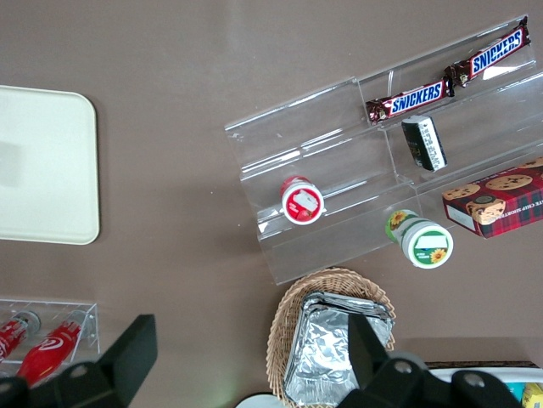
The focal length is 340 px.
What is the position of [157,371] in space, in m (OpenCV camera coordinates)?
(-0.240, 0.341, 0.682)

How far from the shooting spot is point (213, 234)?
0.598 m

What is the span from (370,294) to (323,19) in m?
0.461

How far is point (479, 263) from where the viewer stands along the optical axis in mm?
624

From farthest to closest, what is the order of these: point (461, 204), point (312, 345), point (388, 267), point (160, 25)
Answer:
point (388, 267)
point (312, 345)
point (160, 25)
point (461, 204)

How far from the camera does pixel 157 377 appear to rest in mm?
677

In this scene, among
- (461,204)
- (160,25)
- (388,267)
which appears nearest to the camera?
(461,204)

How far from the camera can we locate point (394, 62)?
534mm

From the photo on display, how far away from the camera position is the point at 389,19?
0.521 metres

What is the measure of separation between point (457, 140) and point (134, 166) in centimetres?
54.0

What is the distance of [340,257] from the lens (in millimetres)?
503

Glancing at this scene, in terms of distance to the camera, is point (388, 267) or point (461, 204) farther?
point (388, 267)

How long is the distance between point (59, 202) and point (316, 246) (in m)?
0.440

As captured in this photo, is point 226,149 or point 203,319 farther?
point 203,319

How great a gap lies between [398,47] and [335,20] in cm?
10.7

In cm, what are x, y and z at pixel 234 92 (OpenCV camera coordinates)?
(-6.7, -17.4, 53.8)

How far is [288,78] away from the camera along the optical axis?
53.4 centimetres

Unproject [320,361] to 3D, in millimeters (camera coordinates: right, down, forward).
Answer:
(72, 265, 560)

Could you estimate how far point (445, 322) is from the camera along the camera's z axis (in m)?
0.652

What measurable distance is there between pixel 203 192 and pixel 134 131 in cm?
14.7

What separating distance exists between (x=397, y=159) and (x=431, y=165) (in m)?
0.118

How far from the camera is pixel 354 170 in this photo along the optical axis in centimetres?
57.4
